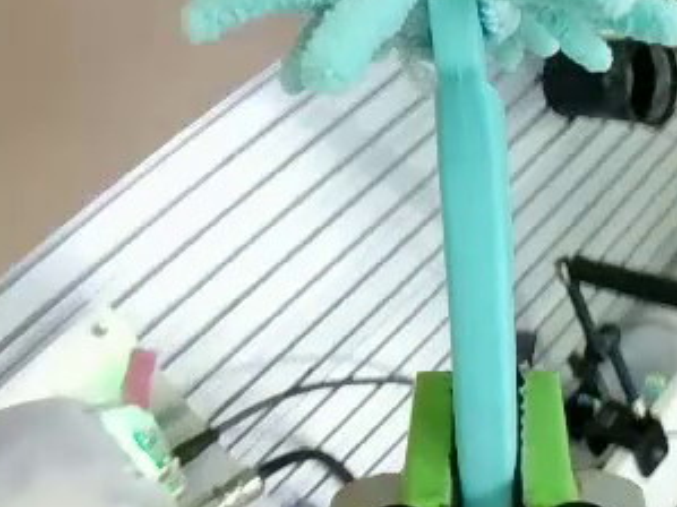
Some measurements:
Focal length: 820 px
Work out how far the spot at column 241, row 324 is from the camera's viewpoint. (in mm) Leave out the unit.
605

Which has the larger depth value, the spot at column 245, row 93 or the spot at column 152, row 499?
spot at column 245, row 93

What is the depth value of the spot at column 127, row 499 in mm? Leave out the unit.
444

